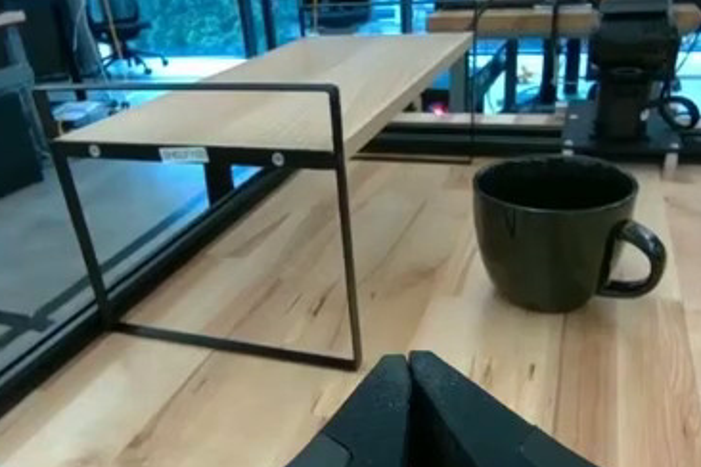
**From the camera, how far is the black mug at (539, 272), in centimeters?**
42.0 cm

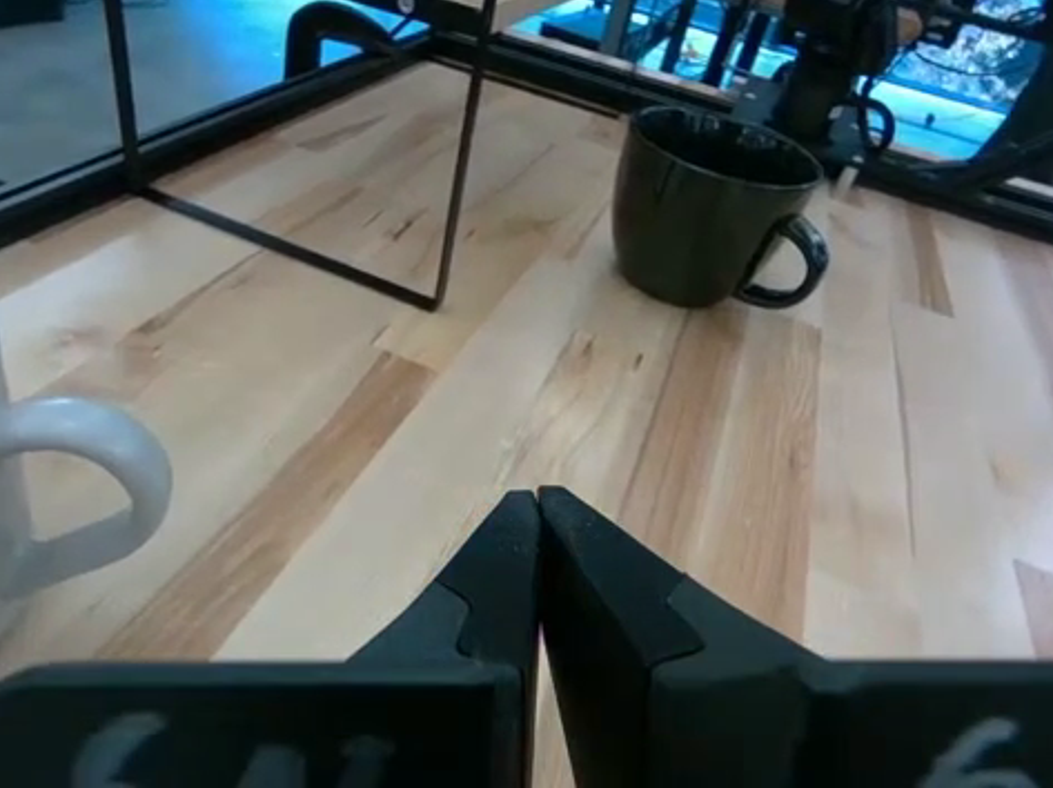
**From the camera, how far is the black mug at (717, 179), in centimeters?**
36.2 cm

